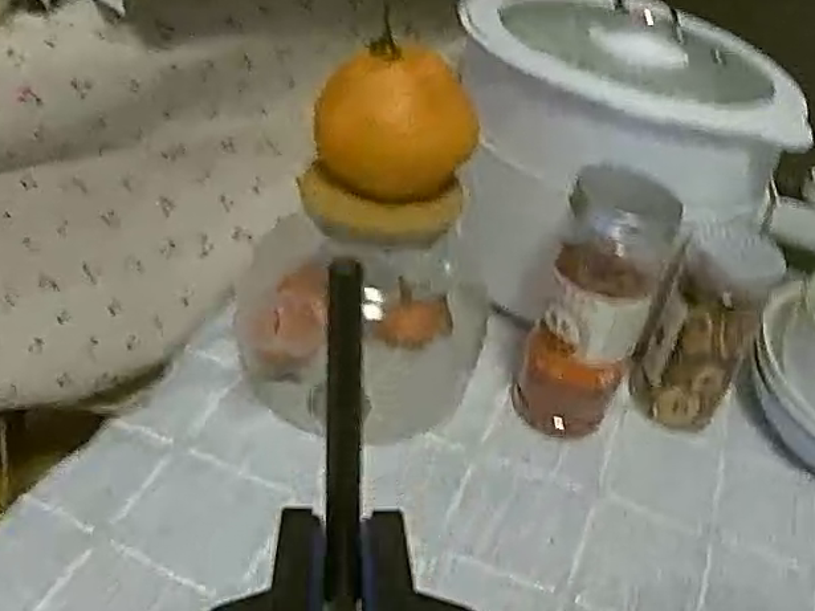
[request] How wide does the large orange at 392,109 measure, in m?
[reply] 0.073 m or so.
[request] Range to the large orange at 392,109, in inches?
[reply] It's roughly 14.1 in from the lens.
